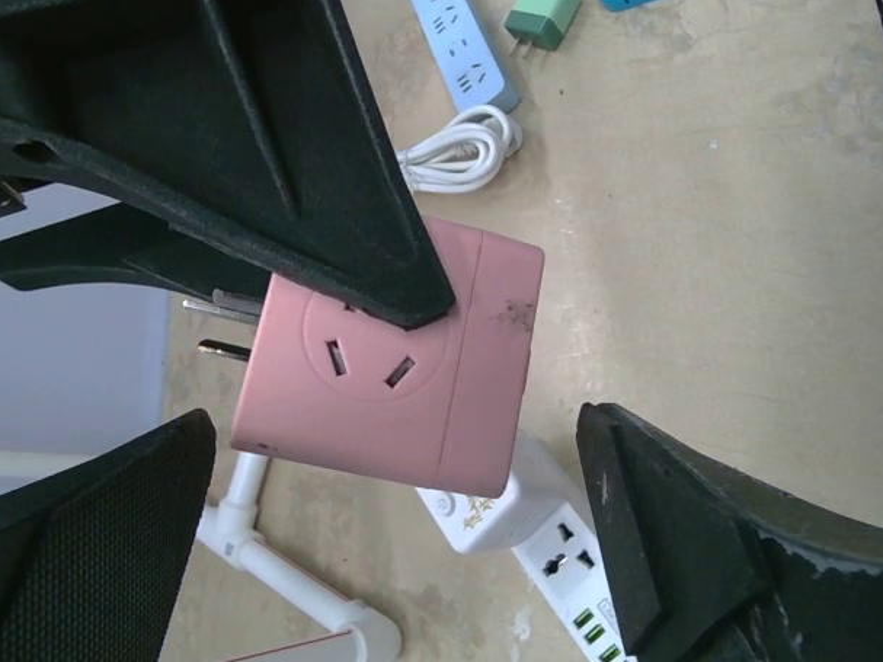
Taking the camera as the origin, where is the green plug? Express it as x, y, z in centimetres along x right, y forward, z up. (7.4, 46.0, 21.9)
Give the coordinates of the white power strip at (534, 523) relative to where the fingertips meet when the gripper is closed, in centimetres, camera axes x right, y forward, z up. (6.3, 21.1, -9.4)
